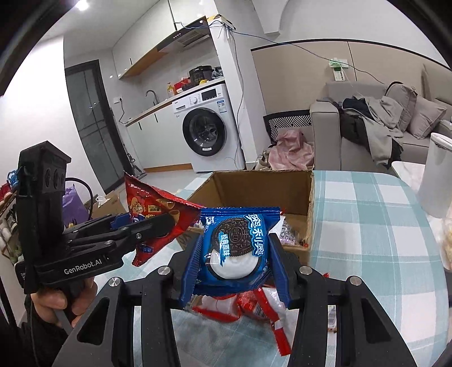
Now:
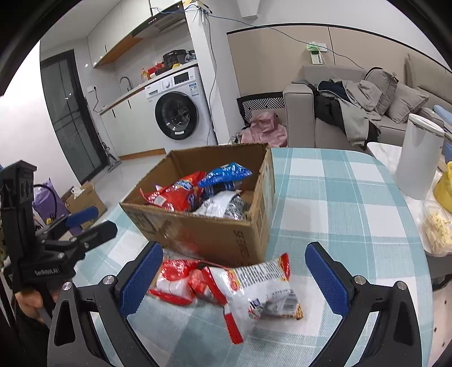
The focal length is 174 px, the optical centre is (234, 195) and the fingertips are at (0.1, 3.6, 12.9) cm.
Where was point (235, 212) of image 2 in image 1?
[287, 236]
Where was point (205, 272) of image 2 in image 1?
[257, 291]
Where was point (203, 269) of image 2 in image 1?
[254, 289]
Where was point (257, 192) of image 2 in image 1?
[310, 219]
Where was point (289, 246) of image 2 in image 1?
[328, 266]
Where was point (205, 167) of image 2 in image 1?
[250, 191]
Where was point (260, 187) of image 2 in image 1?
[311, 214]
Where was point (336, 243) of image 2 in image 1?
[368, 263]
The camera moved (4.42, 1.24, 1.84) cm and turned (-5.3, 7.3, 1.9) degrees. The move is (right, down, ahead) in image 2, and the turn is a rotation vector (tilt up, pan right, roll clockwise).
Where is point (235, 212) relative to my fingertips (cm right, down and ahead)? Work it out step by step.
In image 1: (287, 236)
Lens distortion: too large to triangulate
Depth by eye ≈ 22.4 cm
Right of the camera = (x - centre x) · depth / focal length = (235 - 234) · 22.4 / 174 = 0.1 cm
Down from the camera = (y - centre y) · depth / focal length = (212 - 195) · 22.4 / 174 = 2.2 cm
Offset = (right, down, depth) - fingertips = (0.1, 2.2, 22.4) - (0.1, 3.6, 12.9) = (0.0, -1.4, 9.5) cm
Would closing now pinch that exact spot? no
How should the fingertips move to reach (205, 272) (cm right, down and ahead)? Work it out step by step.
In image 1: (257, 291)
Lens distortion: too large to triangulate
Depth by eye ≈ 19.9 cm
Right of the camera ≈ -3.5 cm
Down from the camera ≈ 9.7 cm
Offset = (right, down, depth) - fingertips = (-3.5, 9.7, 19.9) - (0.1, 3.6, 12.9) = (-3.6, 6.1, 7.0) cm
Would closing now pinch that exact spot? no
